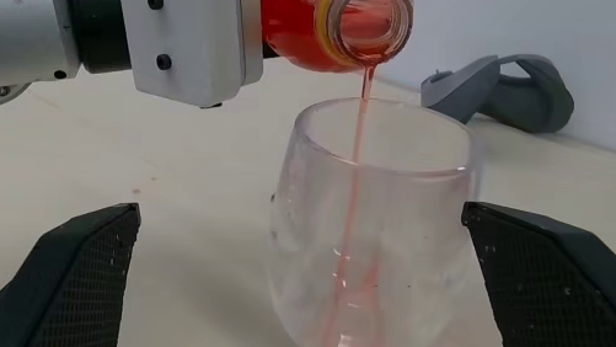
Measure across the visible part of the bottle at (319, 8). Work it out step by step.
Actual span ≈ 4.8 cm
Edges: (262, 8), (412, 8)
Span in pixels = 412 − 262 = 150 px
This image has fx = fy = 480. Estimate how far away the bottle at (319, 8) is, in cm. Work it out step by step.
Distance from the camera = focal length × actual span / span in pixels = 480 × 4.8 / 150 = 15.4 cm
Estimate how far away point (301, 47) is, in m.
0.158
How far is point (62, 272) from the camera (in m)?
0.067
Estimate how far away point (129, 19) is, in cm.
16.0
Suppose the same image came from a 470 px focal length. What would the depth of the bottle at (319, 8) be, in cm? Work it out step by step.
Distance from the camera = focal length × actual span / span in pixels = 470 × 4.8 / 150 = 15.0 cm
